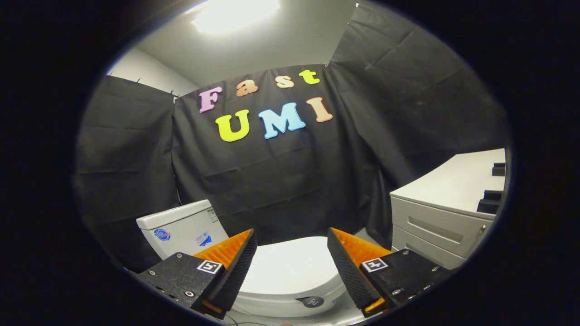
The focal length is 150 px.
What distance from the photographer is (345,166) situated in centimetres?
125.6

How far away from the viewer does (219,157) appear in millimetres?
1240

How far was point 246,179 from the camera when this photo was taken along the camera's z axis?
1.21 m

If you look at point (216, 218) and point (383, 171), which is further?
point (383, 171)

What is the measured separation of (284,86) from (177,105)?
4.596 feet

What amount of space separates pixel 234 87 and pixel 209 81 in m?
1.21

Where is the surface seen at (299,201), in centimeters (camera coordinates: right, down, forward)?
(3.9, 30.9, 119.8)

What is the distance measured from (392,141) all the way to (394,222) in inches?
29.38

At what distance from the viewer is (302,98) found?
1373 millimetres

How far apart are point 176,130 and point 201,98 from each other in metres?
0.54

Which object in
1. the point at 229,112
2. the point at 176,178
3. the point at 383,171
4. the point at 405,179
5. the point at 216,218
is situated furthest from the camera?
the point at 229,112

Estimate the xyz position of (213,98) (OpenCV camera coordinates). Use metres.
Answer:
(-0.951, -0.953, 1.357)

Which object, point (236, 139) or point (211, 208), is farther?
point (236, 139)

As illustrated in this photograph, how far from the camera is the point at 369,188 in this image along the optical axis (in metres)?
1.16

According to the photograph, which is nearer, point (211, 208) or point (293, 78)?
point (211, 208)

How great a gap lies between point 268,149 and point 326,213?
0.81 m

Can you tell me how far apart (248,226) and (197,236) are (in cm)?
81.0

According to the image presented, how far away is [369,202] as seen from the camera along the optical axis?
114.2 centimetres

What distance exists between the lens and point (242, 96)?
1.37 meters

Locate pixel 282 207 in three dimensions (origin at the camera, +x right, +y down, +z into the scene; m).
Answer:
(-0.096, 0.360, 1.186)

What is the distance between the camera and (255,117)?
1.32 metres

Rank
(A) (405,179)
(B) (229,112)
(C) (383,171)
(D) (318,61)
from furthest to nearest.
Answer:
1. (D) (318,61)
2. (B) (229,112)
3. (C) (383,171)
4. (A) (405,179)

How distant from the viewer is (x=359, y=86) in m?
1.04
